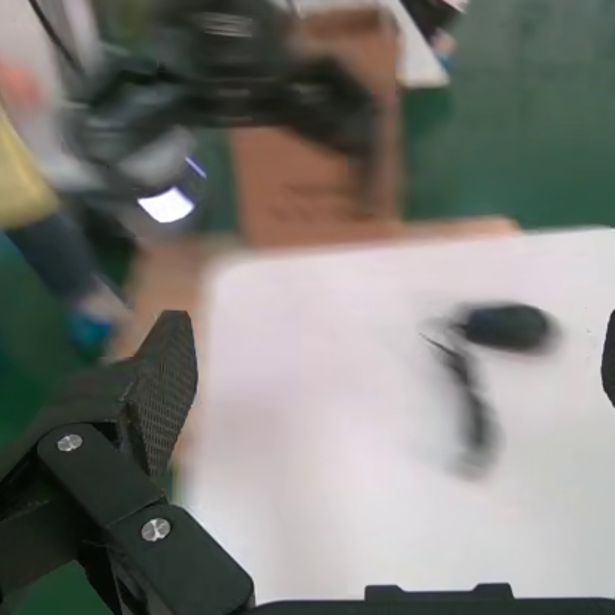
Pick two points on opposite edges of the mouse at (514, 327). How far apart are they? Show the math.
True span ≈ 9.0 cm
Endpoints: (456, 327), (554, 327)
Span in the image = 554 - 456 = 98 px
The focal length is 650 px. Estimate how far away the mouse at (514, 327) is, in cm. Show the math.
Depth = focal length · true span / span in the image = 650 · 9.0 / 98 = 59.7 cm
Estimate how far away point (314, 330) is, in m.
0.608
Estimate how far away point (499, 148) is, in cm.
212.5
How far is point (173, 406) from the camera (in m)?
0.133
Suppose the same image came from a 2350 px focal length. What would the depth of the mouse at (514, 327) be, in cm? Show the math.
Depth = focal length · true span / span in the image = 2350 · 9.0 / 98 = 215.8 cm
